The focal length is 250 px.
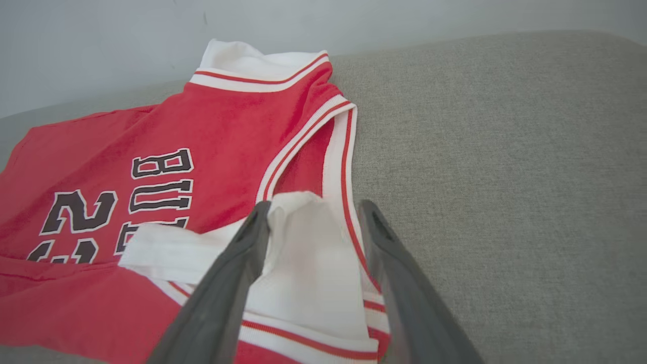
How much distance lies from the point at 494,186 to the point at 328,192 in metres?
0.108

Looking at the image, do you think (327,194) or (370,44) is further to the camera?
(370,44)

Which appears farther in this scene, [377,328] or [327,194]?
[327,194]

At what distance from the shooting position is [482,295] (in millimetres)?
133

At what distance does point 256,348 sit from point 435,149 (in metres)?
0.168

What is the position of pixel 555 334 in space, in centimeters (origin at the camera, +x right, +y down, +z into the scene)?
(11.8, 7.8, 12.0)

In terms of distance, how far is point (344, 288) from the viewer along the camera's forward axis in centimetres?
13.2

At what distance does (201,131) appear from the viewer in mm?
222

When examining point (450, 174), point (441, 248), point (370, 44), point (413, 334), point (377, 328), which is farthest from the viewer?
point (370, 44)

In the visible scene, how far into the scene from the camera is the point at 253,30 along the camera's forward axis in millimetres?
406

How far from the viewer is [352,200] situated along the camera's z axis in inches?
6.62

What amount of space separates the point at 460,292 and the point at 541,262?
0.164ft

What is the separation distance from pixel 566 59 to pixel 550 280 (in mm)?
209

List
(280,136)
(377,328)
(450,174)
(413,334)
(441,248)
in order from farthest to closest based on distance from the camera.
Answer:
(280,136) > (450,174) > (441,248) > (377,328) > (413,334)

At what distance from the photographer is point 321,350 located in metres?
0.120

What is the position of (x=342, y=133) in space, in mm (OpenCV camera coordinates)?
(16, -37, 196)

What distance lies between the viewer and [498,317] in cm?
12.7

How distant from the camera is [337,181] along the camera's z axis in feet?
0.584

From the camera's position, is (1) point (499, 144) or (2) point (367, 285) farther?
(1) point (499, 144)

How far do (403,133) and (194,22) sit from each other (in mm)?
409

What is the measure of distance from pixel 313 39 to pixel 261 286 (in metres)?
0.403

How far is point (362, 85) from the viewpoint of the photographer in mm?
236

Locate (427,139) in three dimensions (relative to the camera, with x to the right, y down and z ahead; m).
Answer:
(0.079, -0.031, 0.187)
